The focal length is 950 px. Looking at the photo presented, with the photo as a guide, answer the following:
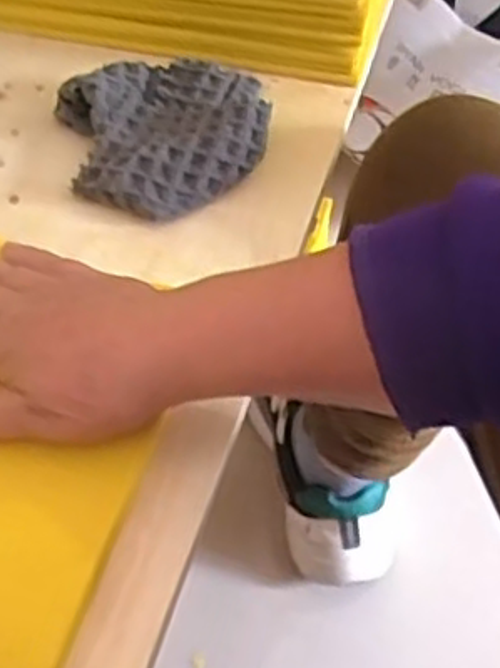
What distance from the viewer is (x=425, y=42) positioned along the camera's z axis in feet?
3.056

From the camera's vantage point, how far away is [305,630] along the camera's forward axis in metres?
0.805

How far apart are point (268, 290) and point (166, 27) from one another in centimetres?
29.7

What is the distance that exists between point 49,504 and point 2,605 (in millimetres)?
42

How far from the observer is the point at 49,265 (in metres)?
0.462

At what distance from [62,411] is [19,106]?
0.863 feet

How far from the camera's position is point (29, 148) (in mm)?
547

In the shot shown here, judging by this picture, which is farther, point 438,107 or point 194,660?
point 194,660

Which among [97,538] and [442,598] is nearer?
[97,538]

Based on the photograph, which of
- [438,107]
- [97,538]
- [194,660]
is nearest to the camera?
[97,538]

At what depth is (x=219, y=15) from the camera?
585 mm

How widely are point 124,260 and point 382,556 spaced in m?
0.448

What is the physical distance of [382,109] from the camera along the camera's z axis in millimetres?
1025

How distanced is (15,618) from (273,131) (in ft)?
1.016

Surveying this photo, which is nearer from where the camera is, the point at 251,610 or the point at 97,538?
the point at 97,538

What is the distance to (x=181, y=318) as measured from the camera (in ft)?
1.233

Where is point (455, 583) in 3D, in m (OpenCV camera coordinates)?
(0.171, 0.206, 0.832)

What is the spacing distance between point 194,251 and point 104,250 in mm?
48

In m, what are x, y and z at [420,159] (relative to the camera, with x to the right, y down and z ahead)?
(0.089, -0.092, 0.492)

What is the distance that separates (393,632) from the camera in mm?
808

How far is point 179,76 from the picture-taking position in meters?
0.565

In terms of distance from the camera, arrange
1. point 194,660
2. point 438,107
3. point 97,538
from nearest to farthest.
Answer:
point 97,538 → point 438,107 → point 194,660

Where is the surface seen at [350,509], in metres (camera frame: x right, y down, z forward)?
(0.079, 0.138, 0.780)
